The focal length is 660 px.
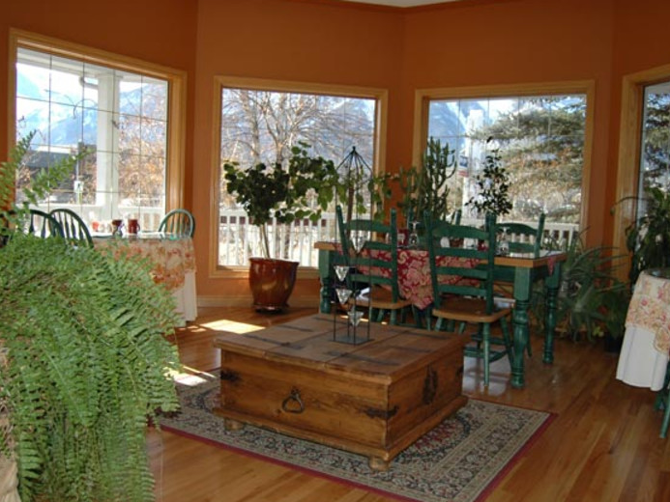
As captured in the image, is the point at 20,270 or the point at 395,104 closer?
the point at 20,270

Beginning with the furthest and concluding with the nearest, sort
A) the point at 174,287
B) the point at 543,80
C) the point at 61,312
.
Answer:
the point at 543,80 → the point at 174,287 → the point at 61,312

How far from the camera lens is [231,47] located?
20.3 ft

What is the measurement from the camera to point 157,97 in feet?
19.6

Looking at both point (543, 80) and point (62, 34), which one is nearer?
point (62, 34)

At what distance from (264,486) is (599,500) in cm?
125

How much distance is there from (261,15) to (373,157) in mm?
1725

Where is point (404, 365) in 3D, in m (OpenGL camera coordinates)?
(0.28, -0.46, -2.63)

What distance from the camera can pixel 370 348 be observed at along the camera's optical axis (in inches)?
114

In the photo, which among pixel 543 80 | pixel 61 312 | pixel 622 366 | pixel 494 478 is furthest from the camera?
pixel 543 80

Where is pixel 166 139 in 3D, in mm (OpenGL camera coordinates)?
(-1548, 1027, -6046)

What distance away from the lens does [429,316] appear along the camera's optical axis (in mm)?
4215

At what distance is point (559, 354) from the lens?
15.5 feet

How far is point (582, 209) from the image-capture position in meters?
5.64

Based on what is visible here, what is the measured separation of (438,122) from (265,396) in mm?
4328

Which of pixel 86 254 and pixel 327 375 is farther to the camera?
pixel 327 375

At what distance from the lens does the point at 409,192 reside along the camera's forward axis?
5.93 metres

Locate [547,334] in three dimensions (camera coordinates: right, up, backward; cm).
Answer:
(145, -57, -447)

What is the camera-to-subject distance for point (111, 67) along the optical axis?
18.0 ft

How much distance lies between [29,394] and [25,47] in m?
4.73

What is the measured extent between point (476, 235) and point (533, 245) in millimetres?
1055

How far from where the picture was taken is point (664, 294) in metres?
3.15

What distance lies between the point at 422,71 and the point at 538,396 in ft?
12.4
